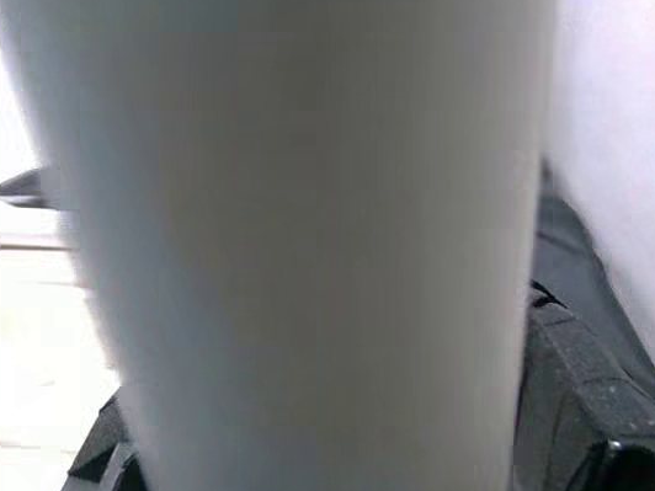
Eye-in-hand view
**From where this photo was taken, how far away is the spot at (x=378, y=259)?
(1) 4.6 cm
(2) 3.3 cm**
1

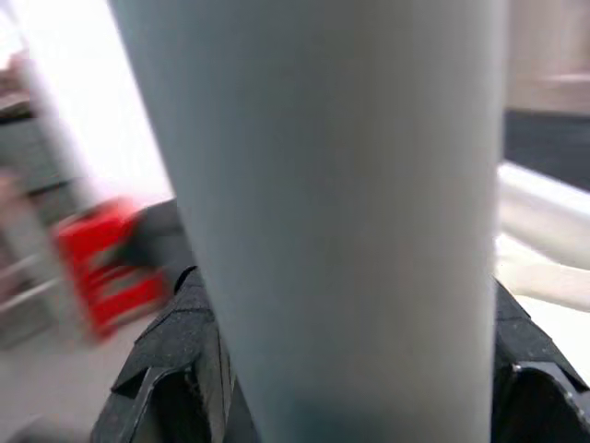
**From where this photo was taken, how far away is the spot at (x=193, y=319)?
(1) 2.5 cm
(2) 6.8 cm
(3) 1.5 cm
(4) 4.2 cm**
2

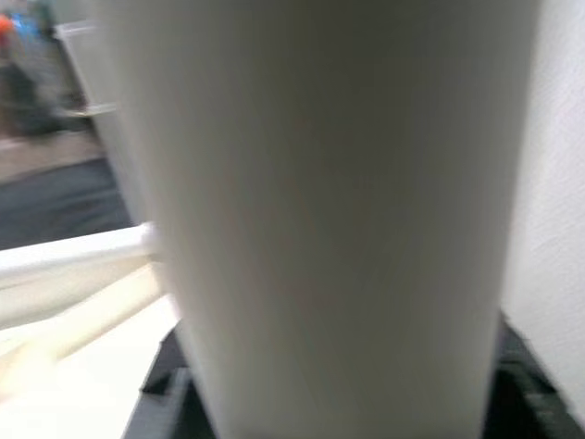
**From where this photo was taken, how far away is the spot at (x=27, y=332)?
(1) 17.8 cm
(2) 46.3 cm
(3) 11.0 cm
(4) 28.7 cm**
4

